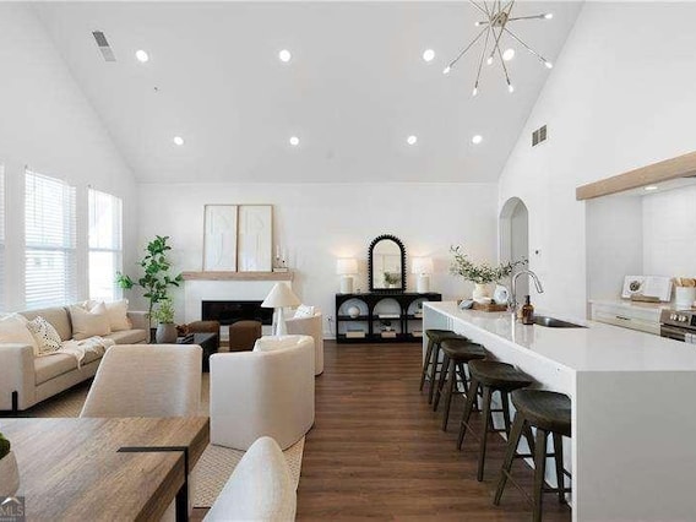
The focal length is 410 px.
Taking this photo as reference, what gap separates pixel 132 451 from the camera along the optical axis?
1.23 metres

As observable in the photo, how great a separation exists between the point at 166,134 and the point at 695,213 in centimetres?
691

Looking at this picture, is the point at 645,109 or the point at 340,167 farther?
the point at 340,167

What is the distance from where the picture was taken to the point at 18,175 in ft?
14.9

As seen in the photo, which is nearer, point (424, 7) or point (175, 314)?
point (424, 7)

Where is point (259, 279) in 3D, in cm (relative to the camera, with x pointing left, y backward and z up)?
(157, -716, -34)

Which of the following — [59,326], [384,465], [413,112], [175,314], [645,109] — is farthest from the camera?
[175,314]

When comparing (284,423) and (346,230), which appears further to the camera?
(346,230)

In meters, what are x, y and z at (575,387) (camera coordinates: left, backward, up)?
(-0.98, -1.78, -0.55)

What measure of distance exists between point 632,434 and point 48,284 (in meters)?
6.03

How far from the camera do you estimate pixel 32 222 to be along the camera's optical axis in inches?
189

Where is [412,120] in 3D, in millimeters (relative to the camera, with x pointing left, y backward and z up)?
(-980, -6234, 2143)

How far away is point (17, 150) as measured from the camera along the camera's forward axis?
450cm

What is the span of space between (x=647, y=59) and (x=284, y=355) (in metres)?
4.29

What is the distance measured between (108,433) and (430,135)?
6119mm

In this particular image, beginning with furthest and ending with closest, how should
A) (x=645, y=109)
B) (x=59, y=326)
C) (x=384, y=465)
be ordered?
(x=59, y=326) > (x=645, y=109) > (x=384, y=465)

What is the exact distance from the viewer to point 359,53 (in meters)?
5.27

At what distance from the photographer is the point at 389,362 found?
566cm

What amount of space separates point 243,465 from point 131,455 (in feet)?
1.51

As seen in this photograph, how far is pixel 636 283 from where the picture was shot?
461 centimetres

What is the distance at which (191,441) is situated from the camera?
1.30 metres

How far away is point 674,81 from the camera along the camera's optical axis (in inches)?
141

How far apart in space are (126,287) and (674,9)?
7530mm
